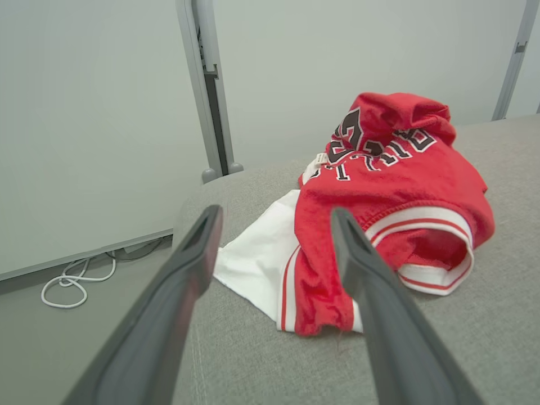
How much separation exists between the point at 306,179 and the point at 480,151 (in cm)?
30.2

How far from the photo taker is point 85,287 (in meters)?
0.754

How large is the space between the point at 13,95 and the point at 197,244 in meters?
0.711

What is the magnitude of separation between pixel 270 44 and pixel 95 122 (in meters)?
0.439

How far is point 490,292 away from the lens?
21.3 centimetres

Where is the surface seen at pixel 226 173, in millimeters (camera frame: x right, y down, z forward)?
(-125, -83, 793)

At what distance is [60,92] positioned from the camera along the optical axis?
56.9 cm

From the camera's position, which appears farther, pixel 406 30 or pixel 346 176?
pixel 406 30

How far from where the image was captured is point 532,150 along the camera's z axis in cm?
41.5

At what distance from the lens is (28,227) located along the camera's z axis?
67.9 centimetres

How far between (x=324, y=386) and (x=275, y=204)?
18.0 centimetres

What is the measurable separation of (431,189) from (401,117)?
0.275 ft

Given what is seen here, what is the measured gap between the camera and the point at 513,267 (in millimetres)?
229

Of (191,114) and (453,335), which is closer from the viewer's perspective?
(453,335)

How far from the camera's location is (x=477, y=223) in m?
0.202

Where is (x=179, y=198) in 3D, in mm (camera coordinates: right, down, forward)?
(-252, -12, 777)

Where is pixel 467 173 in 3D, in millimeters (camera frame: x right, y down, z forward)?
(169, -25, 227)

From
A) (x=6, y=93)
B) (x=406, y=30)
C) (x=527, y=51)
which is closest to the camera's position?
(x=6, y=93)

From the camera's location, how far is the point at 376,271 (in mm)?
74

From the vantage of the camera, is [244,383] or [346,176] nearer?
[244,383]

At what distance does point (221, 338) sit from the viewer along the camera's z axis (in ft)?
0.745

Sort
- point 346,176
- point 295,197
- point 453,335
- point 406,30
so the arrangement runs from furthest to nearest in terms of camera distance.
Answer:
point 406,30 > point 295,197 > point 346,176 > point 453,335

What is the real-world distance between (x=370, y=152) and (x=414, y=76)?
0.683m
